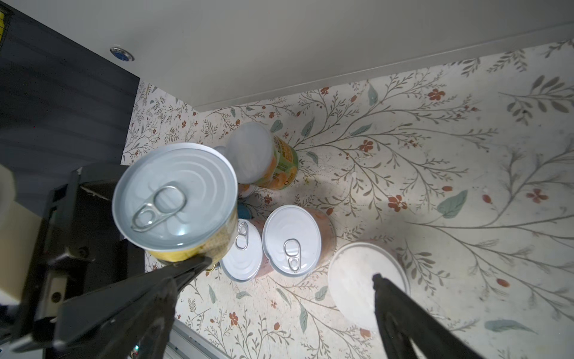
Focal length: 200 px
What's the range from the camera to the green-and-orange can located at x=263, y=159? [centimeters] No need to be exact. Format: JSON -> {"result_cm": 24}
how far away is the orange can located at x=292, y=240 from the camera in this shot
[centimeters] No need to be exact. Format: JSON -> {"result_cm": 23}
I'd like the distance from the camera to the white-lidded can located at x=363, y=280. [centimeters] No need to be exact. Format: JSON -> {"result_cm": 17}
